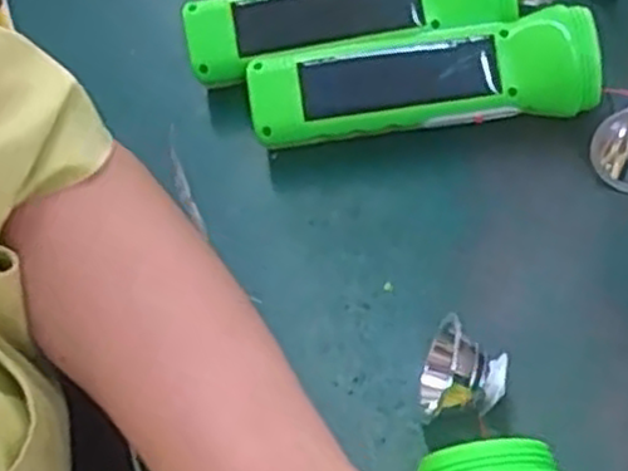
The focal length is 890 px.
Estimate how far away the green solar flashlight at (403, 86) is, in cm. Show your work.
Edge pixels: (246, 93), (602, 55)
Real size ≈ 17.3 cm
Size in pixels = sqrt((602 - 246)^2 + (93 - 55)^2) = 358 px
Distance = focal length * real size / size in pixels = 890 * 17.3 / 358 = 43.0 cm
